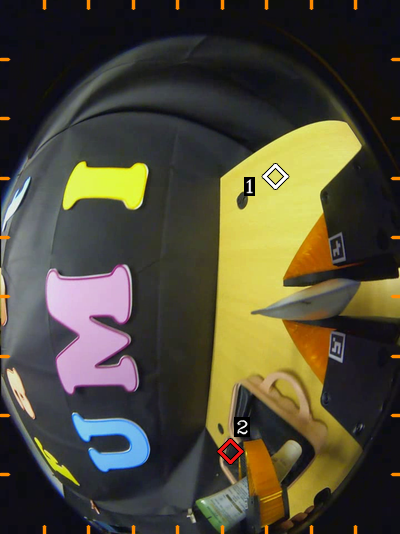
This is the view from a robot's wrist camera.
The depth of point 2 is 0.330 metres.
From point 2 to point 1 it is 0.815 metres.
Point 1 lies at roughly 0.359 metres from the camera.
